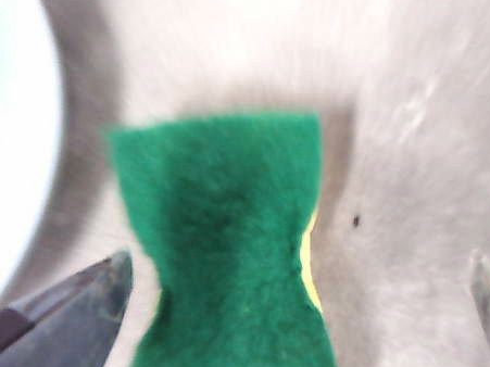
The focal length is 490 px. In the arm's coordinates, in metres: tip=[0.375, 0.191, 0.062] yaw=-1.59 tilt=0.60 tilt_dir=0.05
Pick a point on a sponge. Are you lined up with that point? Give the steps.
Sponge: at (222, 190)
Spot straight below the gripper: (305, 266)
Gap right in the image ≈ -0.024 m
Gap up in the image ≈ 0.022 m
Image right, in the arm's axes = (cos(yaw), sin(yaw)) = (cos(-1.59), sin(-1.59)) = (-0.019, -1.000)
Image up, in the arm's axes = (-sin(yaw), cos(yaw)) = (1.000, -0.019)
Move = gap right · image right + gap up · image up = -0.024 · (-0.019, -1.000) + 0.022 · (1.000, -0.019) = (0.022, 0.024) m
Target = tip + move = (0.375, 0.191) + (0.022, 0.024) = (0.397, 0.215) m
Length of the move = √(0.022² + 0.024²) = 0.033 m
Lined up (within 0.02 m)? 0.033 ≥ 0.02, so no
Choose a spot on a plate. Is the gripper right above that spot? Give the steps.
Plate: at (7, 95)
Spot straight below the gripper: (305, 266)
Gap right in the image ≈ -0.112 m
Gap up in the image ≈ 0.061 m
Image right, in the arm's axes = (cos(yaw), sin(yaw)) = (cos(-1.59), sin(-1.59)) = (-0.019, -1.000)
Image up, in the arm's axes = (-sin(yaw), cos(yaw)) = (1.000, -0.019)
Move = gap right · image right + gap up · image up = -0.112 · (-0.019, -1.000) + 0.061 · (1.000, -0.019) = (0.063, 0.111) m
Target = tip + move = (0.375, 0.191) + (0.063, 0.111) = (0.438, 0.302) m
Length of the move = √(0.063² + 0.111²) = 0.128 m
Lined up (within 0.02 m)? 0.128 ≥ 0.02, so no
